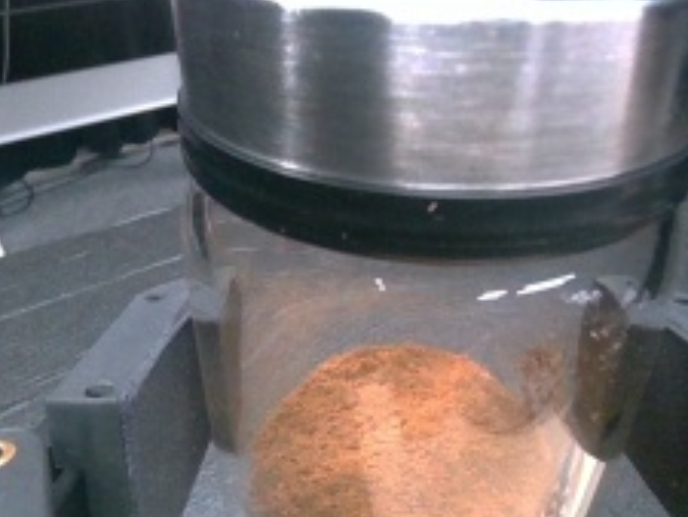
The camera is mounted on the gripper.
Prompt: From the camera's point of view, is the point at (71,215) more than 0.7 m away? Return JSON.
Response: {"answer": true}

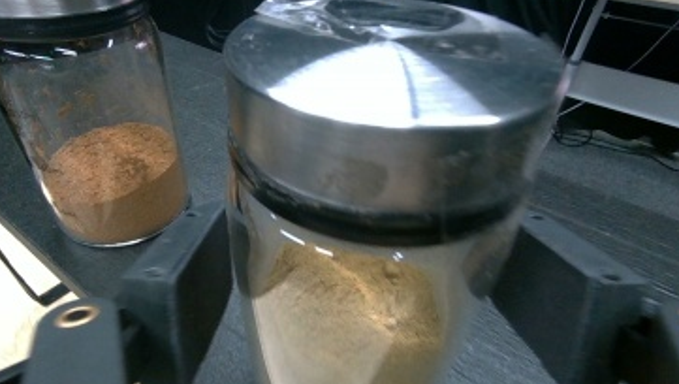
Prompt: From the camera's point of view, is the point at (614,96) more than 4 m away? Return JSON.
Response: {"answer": false}

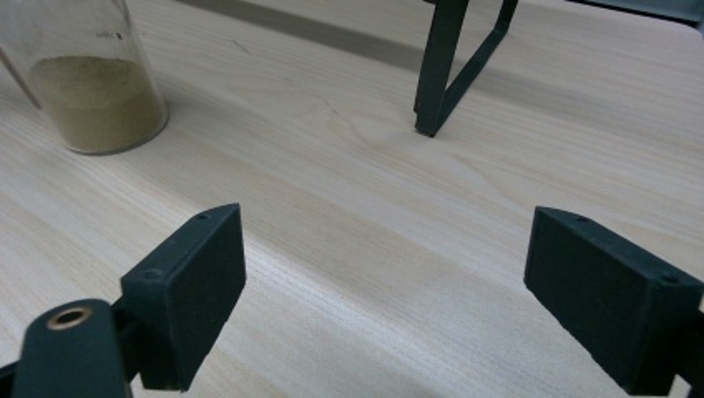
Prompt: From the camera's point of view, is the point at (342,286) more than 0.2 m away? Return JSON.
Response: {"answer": false}

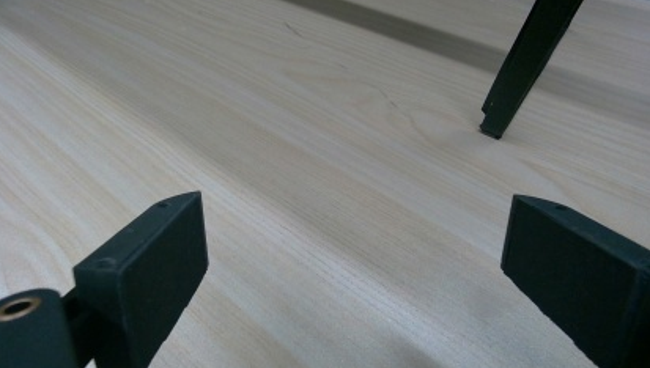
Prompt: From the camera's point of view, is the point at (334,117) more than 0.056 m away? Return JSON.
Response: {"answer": true}

